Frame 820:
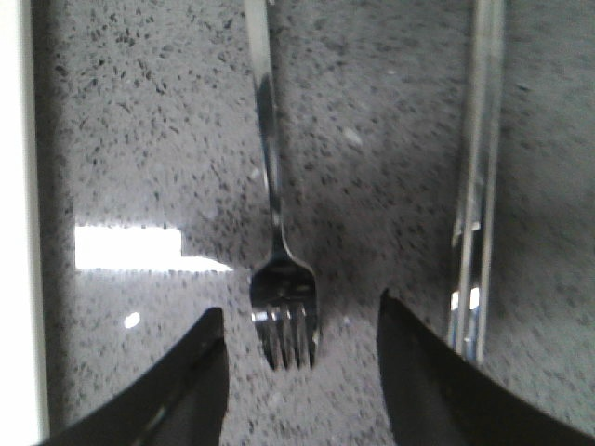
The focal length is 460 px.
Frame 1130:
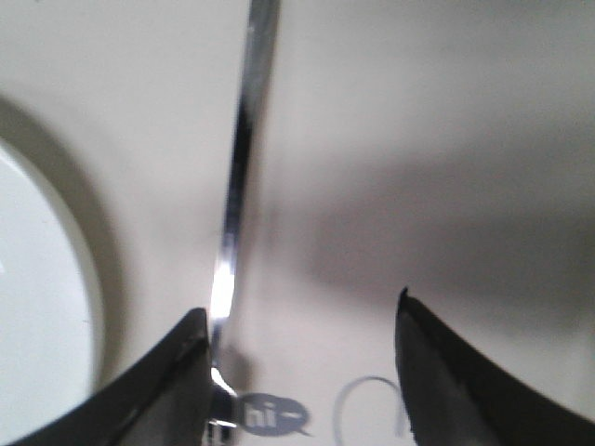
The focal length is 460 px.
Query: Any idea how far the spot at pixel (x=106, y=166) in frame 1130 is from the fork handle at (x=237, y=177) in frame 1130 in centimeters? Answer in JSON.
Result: {"answer_cm": 5.1}
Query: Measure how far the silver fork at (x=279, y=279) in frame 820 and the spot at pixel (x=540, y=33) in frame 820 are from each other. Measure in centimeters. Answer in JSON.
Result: {"answer_cm": 12.5}
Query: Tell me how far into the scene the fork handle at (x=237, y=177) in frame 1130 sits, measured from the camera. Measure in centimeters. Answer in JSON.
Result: {"answer_cm": 16.7}
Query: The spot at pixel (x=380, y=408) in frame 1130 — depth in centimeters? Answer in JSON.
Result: {"answer_cm": 17.3}
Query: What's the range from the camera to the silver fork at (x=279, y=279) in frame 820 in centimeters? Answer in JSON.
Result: {"answer_cm": 16.8}
